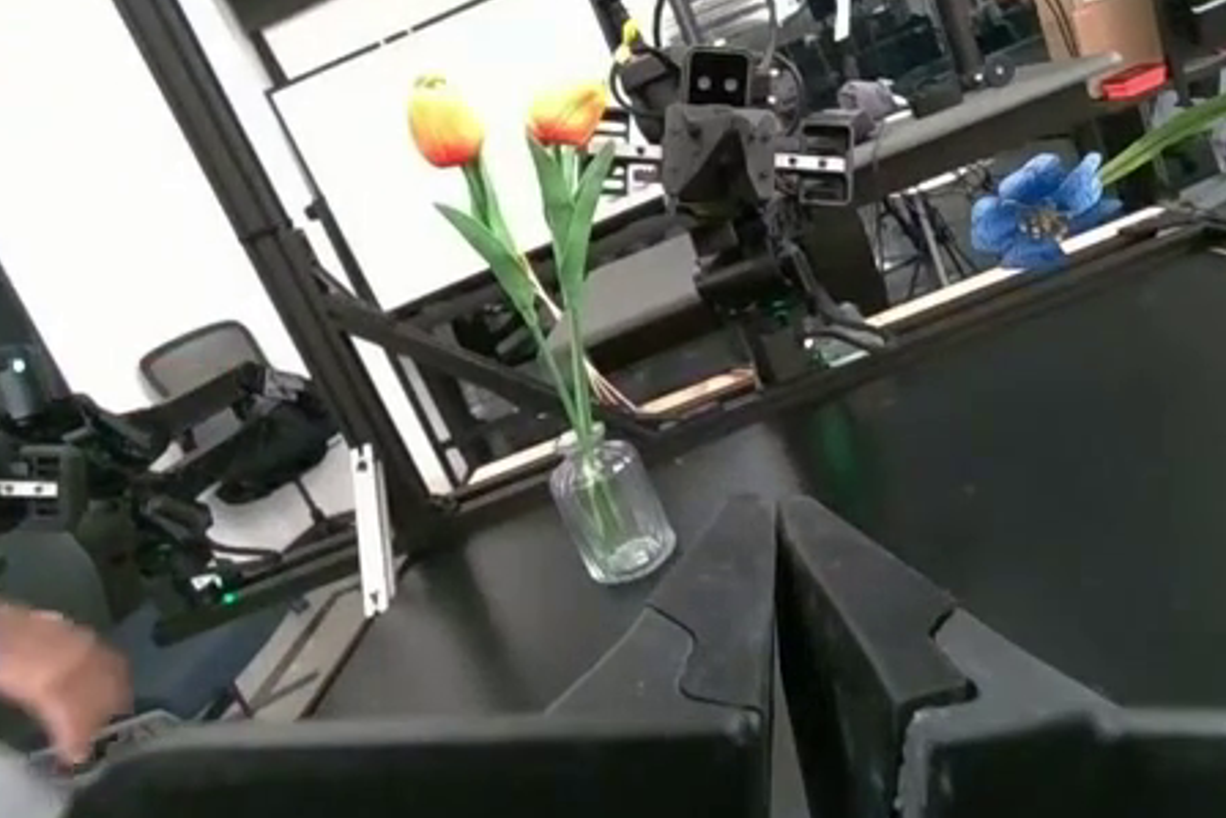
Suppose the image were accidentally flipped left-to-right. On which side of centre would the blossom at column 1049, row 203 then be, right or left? left
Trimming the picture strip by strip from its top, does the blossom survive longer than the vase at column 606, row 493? no
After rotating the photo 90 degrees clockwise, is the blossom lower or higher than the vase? lower
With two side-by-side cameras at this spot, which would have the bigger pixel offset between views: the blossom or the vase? the blossom
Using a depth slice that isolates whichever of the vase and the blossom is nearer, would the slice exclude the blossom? no
